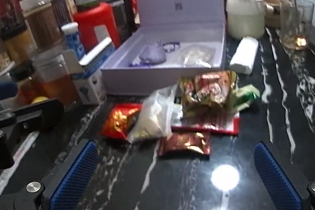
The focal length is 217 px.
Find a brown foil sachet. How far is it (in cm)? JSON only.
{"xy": [186, 144], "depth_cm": 27.1}
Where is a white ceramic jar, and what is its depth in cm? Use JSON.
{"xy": [245, 12], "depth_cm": 47.2}
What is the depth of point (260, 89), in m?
0.360
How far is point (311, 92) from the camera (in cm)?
32.5
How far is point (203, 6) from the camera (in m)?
0.502
